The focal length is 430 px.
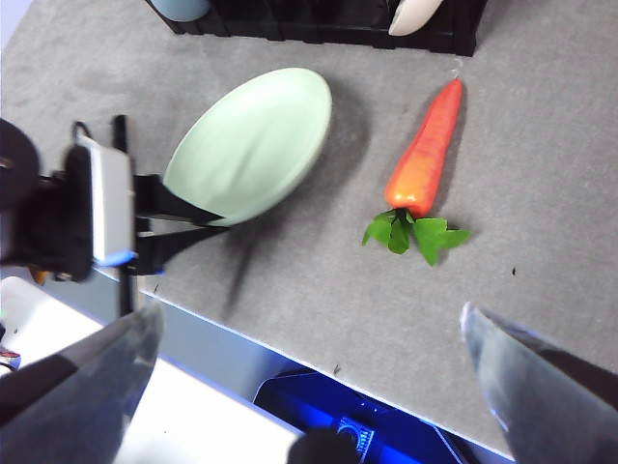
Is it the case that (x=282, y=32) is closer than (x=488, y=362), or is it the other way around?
(x=488, y=362)

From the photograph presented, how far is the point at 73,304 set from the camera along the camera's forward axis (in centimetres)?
50.6

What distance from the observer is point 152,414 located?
418 mm

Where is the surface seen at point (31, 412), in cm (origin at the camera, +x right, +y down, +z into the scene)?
(-5.0, 3.2, 7.6)

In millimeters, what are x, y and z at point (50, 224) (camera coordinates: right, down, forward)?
(-175, -4, 287)

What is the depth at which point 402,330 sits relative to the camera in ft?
1.18

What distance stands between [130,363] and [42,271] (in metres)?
0.23

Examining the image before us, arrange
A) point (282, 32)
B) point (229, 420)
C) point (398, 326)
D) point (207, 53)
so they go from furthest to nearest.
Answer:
point (207, 53)
point (282, 32)
point (229, 420)
point (398, 326)

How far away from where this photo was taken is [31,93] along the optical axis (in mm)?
694

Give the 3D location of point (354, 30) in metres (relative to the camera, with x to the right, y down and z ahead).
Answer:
(0.039, -0.208, 0.454)

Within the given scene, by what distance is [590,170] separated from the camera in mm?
343

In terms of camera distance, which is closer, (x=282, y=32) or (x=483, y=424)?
(x=483, y=424)

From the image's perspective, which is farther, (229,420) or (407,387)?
(229,420)

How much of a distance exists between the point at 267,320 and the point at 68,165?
210 millimetres

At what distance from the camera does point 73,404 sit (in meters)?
0.09

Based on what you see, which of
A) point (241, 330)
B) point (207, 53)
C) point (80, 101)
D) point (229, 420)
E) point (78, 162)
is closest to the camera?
point (78, 162)

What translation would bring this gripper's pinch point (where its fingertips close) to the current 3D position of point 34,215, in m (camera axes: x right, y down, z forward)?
(-0.182, -0.036, 0.148)

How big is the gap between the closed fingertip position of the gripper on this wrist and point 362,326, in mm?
247

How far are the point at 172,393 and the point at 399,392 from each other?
0.22m

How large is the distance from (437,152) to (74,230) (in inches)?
11.08

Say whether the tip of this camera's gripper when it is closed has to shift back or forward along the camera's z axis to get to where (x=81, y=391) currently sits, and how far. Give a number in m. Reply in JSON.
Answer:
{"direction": "back", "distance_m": 0.043}

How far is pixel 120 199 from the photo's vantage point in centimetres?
28.7

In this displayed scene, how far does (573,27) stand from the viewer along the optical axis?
0.39 meters

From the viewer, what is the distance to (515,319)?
1.080 feet

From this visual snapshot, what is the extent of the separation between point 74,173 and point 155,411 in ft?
0.81

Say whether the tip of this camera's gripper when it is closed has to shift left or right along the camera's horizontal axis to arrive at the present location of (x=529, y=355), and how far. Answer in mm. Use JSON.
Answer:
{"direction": "right", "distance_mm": 49}

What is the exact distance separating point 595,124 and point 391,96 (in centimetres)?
17.9
